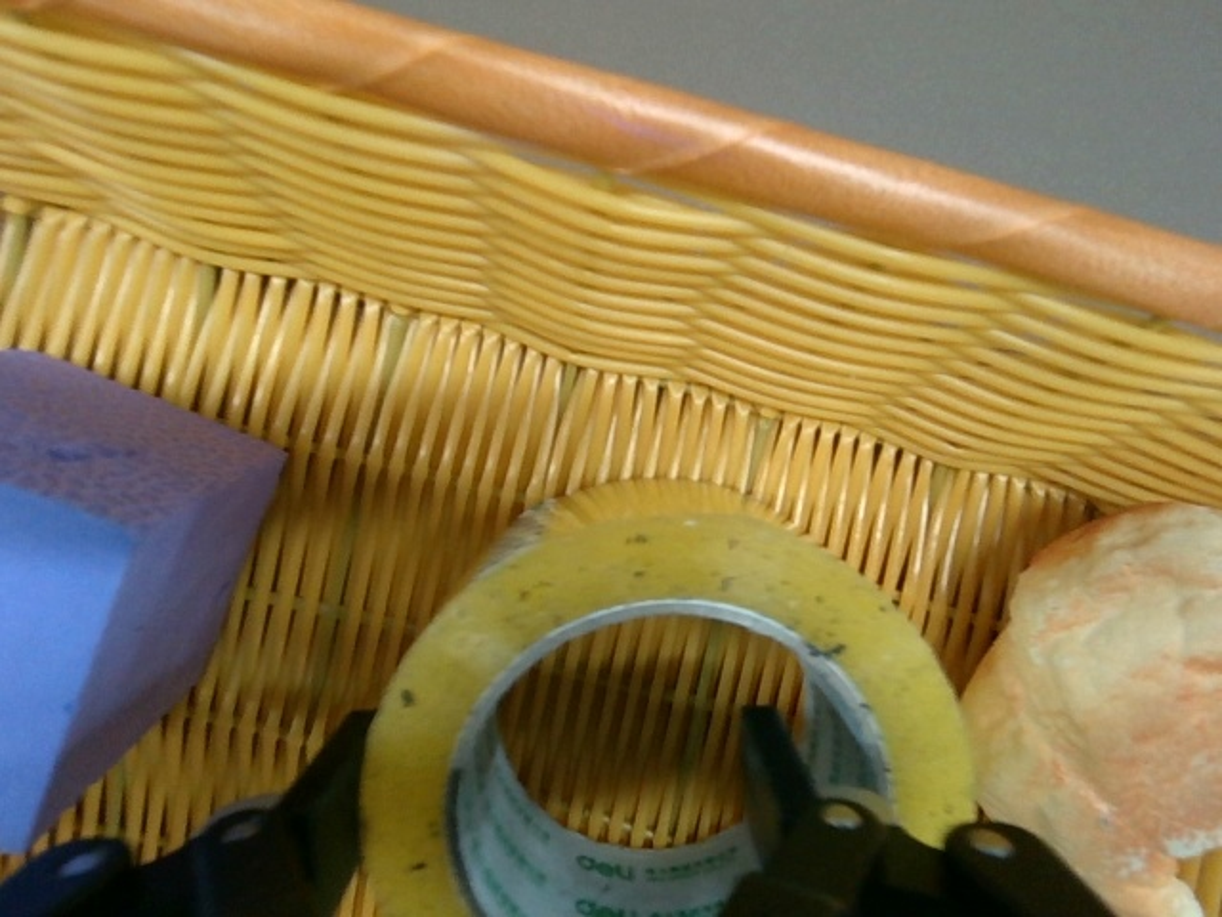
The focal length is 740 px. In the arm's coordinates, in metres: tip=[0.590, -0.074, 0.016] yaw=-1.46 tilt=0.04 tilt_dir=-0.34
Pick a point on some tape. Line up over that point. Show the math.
Tape: at (573, 574)
Going straight down, the gripper lands at: (568, 709)
Error right in the picture ~ 0.004 m
Error up in the picture ~ 0.045 m
Picture right, in the arm's axes = (cos(yaw), sin(yaw)) = (cos(-1.46), sin(-1.46)) = (0.111, -0.994)
Picture up, in the arm's axes = (-sin(yaw), cos(yaw)) = (0.994, 0.111)
Move = error right * picture right + error up * picture up = 0.004 * (0.111, -0.994) + 0.045 * (0.994, 0.111) = (0.045, 0.001) m
New position = tip + move = (0.590, -0.074) + (0.045, 0.001) = (0.635, -0.073) m
Length of the move = sqrt(0.045**2 + 0.001**2) = 0.045 m
Lined up before the move (within 0.02 m)? 0.045 >= 0.02, so no
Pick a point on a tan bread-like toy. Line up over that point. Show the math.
Tan bread-like toy: at (1117, 709)
Going straight down, the gripper lands at: (568, 709)
Error right in the picture ~ 0.102 m
Error up in the picture ~ 0.016 m
Picture right, in the arm's axes = (cos(yaw), sin(yaw)) = (cos(-1.46), sin(-1.46)) = (0.111, -0.994)
Picture up, in the arm's axes = (-sin(yaw), cos(yaw)) = (0.994, 0.111)
Move = error right * picture right + error up * picture up = 0.102 * (0.111, -0.994) + 0.016 * (0.994, 0.111) = (0.027, -0.100) m
New position = tip + move = (0.590, -0.074) + (0.027, -0.100) = (0.617, -0.174) m
Length of the move = sqrt(0.027**2 + (-0.100)**2) = 0.104 m
Lined up before the move (within 0.02 m)? 0.104 >= 0.02, so no
